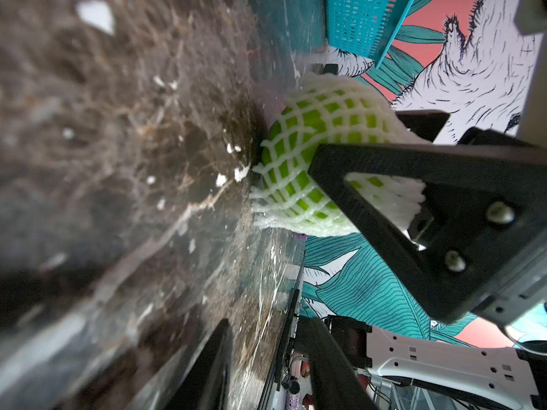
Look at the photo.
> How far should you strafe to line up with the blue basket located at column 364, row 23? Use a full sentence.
The side-to-side move that centers the gripper on the blue basket located at column 364, row 23 is 144 mm right.
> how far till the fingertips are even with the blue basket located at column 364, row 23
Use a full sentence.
Along the tool axis, the blue basket located at column 364, row 23 sits beyond the tool tip by 356 mm.
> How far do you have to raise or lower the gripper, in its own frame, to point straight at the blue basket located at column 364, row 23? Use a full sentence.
In the end effector's frame, the vertical correction needed to align with the blue basket located at column 364, row 23 is 152 mm up.
